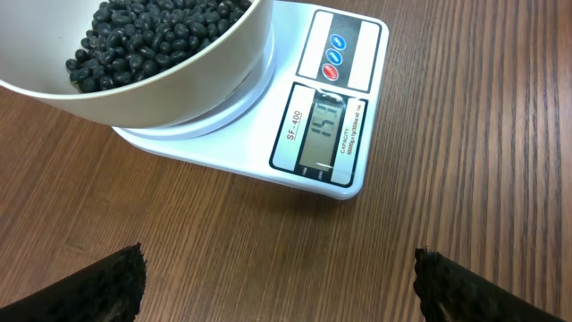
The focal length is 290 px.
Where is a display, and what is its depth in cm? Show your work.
Location: (320, 137)
Edges: (307, 132), (335, 139)
Size in pixels = sqrt((335 - 307)**2 + (139 - 132)**2) = 29 px
Real size ~ 1.9 cm
Depth = focal length * real size / size in pixels = 290 * 1.9 / 29 = 19.0 cm
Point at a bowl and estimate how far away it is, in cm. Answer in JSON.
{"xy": [45, 25], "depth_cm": 19.0}
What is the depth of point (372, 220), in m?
0.195
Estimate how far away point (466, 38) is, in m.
0.238
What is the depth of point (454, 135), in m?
0.210
